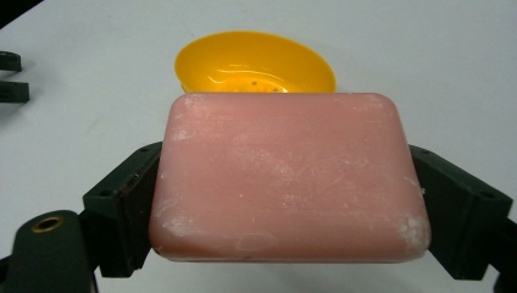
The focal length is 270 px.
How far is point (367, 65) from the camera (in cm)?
24.4
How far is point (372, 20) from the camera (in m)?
0.275
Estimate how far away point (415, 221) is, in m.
0.062
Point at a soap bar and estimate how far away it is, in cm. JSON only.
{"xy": [287, 177], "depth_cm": 6.8}
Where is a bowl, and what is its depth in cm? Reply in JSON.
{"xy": [255, 60], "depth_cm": 21.8}
